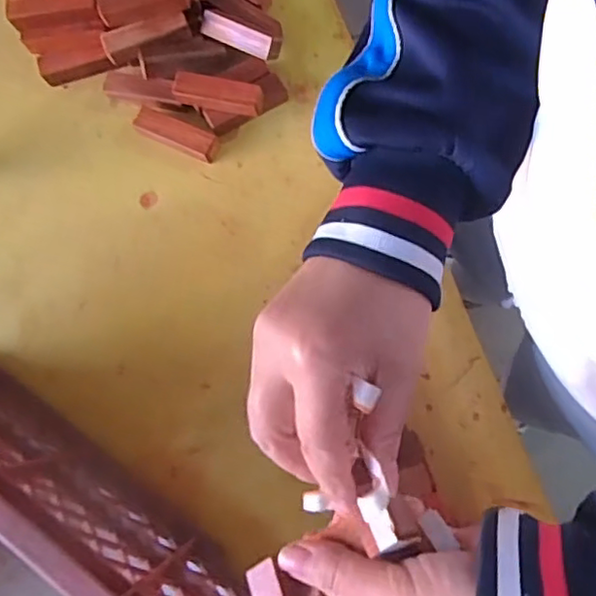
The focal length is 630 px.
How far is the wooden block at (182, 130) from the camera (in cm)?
57.2
